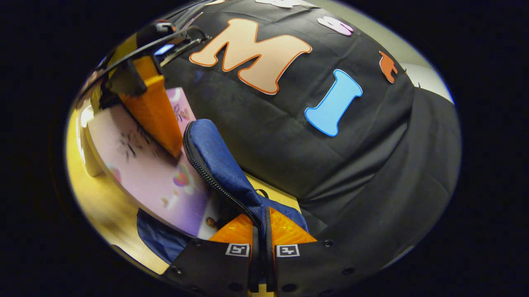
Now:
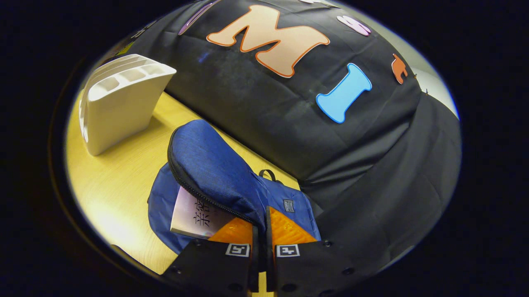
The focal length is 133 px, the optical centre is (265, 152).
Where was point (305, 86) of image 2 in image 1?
[292, 101]
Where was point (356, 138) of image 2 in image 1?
[353, 149]
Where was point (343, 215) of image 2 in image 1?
[349, 228]
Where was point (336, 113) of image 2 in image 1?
[328, 126]
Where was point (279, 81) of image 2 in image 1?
[265, 100]
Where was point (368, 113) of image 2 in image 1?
[362, 121]
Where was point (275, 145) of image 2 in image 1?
[268, 166]
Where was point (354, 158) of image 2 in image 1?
[354, 170]
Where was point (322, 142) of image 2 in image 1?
[317, 158]
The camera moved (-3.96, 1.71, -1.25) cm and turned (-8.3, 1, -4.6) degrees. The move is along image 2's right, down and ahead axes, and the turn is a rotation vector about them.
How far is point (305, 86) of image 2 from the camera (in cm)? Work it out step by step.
In image 1: (292, 101)
Lens distortion: too large to triangulate
Estimated depth ≈ 39.6 cm
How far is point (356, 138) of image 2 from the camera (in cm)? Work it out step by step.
In image 1: (353, 149)
Lens distortion: too large to triangulate
Estimated depth ≈ 49.5 cm
